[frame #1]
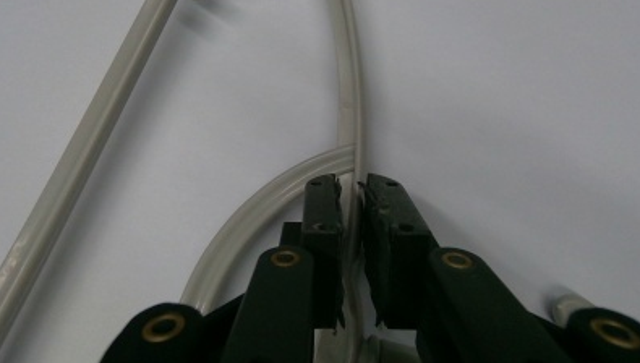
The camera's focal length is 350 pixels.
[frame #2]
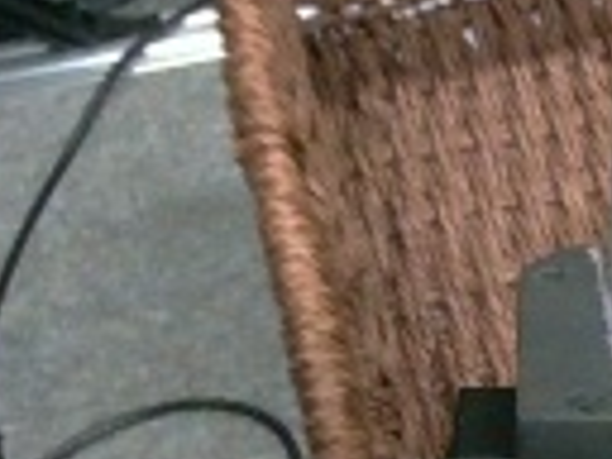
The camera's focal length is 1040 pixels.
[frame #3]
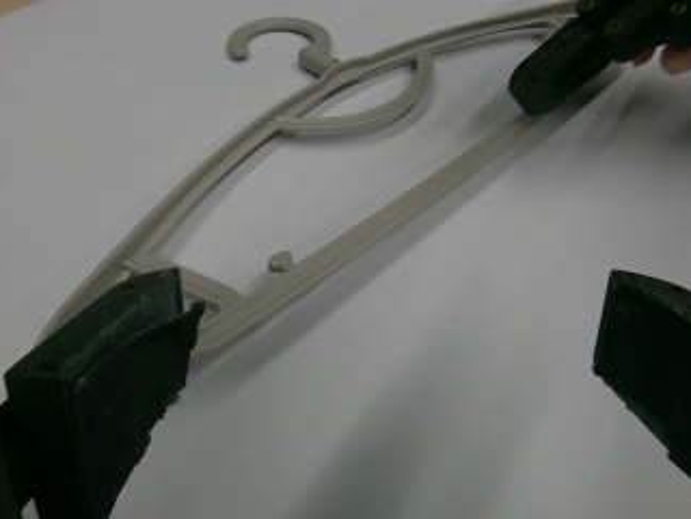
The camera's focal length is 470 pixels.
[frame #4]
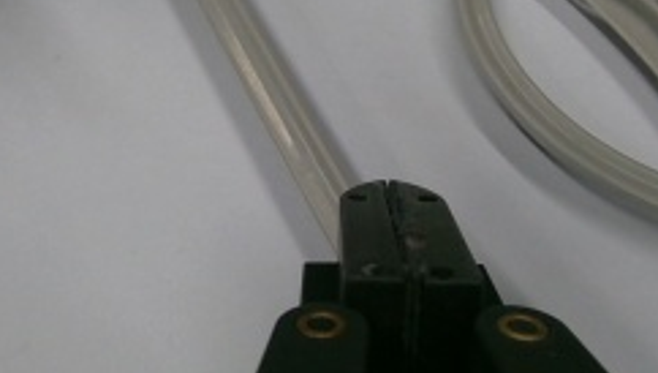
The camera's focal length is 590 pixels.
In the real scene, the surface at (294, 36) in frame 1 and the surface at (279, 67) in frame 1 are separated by 17 mm, point to point.
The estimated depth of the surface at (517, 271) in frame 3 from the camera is 208 mm.
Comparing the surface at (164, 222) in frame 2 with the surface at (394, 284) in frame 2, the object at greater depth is the surface at (164, 222) in frame 2.
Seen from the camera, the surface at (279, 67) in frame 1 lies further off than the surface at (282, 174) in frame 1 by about 39 mm.
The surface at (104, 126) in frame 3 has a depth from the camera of 255 mm.
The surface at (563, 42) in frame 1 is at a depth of 148 mm.
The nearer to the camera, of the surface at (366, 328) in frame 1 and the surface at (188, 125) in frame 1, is the surface at (366, 328) in frame 1.
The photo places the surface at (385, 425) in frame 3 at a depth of 165 mm.
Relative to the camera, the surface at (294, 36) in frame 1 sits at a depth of 154 mm.
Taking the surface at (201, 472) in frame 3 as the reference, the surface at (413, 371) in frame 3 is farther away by 24 mm.
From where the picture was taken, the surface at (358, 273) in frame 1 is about 94 mm away.
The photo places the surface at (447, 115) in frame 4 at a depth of 161 mm.
